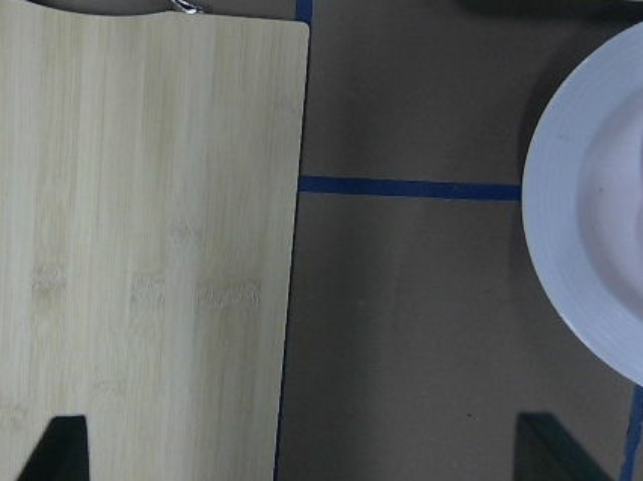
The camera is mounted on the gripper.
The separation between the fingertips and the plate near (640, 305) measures 36.2 cm.
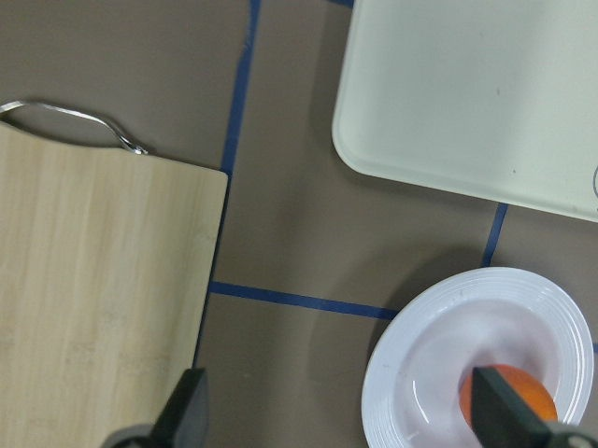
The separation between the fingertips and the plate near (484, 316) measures 29.4 cm.
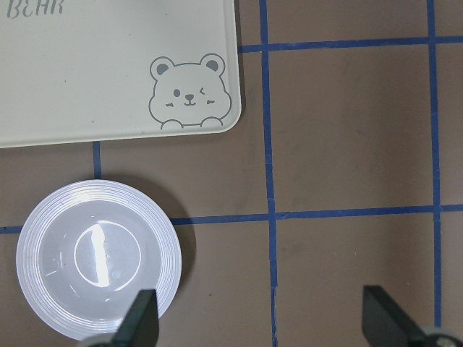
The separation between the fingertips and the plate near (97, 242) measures 37.9 cm.
